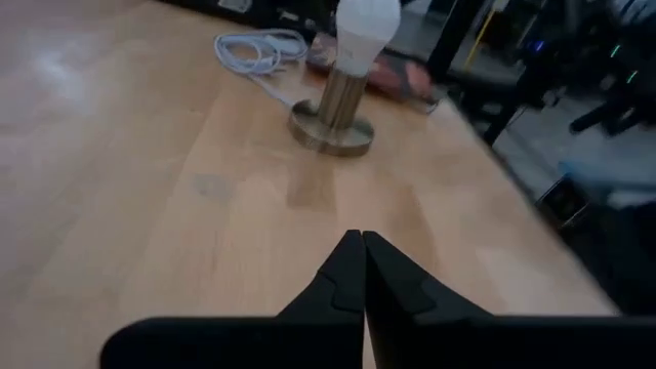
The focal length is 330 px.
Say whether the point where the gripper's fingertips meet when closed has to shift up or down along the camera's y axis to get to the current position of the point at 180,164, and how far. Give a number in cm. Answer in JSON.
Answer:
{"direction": "up", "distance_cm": 3.8}

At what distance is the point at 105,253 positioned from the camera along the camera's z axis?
7.57 inches

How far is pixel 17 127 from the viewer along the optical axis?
24.9 centimetres

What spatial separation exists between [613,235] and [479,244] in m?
0.136

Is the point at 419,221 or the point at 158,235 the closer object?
the point at 158,235

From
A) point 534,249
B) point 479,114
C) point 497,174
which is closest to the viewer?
point 534,249

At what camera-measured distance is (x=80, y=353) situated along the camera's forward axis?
0.152 meters

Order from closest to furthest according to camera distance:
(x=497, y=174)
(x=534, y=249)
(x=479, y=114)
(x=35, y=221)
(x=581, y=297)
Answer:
(x=35, y=221)
(x=581, y=297)
(x=534, y=249)
(x=497, y=174)
(x=479, y=114)

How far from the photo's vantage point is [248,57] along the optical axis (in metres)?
0.483

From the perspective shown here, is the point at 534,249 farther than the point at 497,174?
No

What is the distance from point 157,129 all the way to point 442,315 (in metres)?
0.305

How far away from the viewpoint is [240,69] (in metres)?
0.437

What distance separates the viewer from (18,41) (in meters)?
0.340

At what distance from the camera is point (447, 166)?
15.94 inches

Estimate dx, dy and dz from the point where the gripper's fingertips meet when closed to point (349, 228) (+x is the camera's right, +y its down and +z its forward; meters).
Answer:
(0.005, 0.014, 0.161)

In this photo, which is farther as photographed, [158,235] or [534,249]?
[534,249]

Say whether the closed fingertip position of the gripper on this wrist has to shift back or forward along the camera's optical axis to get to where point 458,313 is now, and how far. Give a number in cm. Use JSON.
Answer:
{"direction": "back", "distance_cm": 5.2}

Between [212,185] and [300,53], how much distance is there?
35.2 cm

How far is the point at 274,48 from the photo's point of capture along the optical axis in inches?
20.51

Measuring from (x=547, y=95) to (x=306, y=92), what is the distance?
605mm

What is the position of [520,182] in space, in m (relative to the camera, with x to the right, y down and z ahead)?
(0.243, -0.006, 0.423)

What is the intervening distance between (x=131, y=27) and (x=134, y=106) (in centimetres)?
21.8

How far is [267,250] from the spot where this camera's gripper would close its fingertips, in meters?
0.133

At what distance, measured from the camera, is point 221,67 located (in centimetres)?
43.7

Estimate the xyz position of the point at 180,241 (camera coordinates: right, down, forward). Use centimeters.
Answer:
(-9.7, 3.5, 21.4)

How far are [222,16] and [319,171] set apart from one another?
17.41 inches

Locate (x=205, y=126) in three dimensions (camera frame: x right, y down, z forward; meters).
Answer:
(-0.121, -0.059, 0.321)
